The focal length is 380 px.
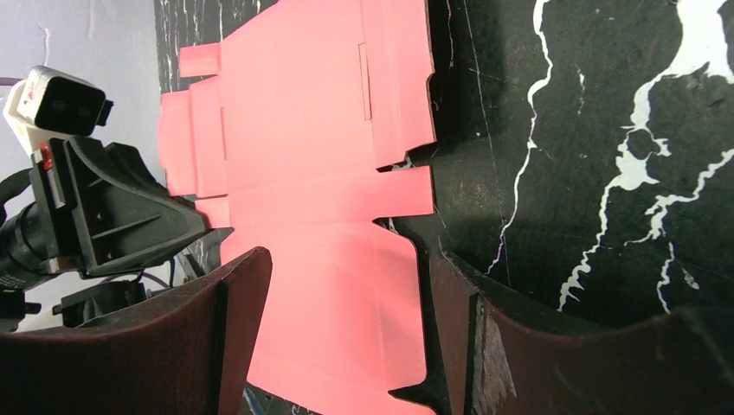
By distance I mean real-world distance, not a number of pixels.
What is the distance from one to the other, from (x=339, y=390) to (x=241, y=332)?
0.362 ft

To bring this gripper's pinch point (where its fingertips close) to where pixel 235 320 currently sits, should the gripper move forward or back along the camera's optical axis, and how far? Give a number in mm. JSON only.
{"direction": "back", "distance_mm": 41}

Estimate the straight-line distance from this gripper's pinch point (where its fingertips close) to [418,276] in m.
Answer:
0.035

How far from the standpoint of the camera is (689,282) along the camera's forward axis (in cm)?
8.9

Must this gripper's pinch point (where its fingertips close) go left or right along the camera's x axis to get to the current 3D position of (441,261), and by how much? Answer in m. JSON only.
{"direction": "right", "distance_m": 0.033}

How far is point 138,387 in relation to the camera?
6.2 cm

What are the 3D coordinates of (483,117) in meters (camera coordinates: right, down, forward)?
(0.040, -0.033, 0.130)

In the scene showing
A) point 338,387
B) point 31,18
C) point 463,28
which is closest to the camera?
point 463,28

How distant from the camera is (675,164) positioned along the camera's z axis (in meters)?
0.089

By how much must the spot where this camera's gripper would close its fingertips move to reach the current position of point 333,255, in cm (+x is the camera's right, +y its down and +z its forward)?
(-1.0, 0.5, 4.7)

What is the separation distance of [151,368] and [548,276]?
0.109 m

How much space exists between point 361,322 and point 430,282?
2.13 inches

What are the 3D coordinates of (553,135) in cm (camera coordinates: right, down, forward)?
(5.6, -2.3, 11.2)

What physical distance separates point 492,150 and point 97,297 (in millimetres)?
476

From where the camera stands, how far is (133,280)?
467 millimetres

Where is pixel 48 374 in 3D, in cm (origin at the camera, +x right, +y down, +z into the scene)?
(-4.1, 2.1, 4.8)

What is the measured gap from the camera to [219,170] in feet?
0.803

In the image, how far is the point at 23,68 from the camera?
1.794 feet

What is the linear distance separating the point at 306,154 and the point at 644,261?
153 millimetres

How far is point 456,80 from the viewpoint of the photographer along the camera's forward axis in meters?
0.138

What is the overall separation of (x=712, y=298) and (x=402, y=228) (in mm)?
107

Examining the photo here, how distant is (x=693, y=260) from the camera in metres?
0.088

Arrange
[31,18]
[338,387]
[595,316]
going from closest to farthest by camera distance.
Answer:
[595,316], [338,387], [31,18]

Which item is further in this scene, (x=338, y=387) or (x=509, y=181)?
(x=338, y=387)

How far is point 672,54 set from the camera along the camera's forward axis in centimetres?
8.7

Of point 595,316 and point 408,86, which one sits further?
point 408,86
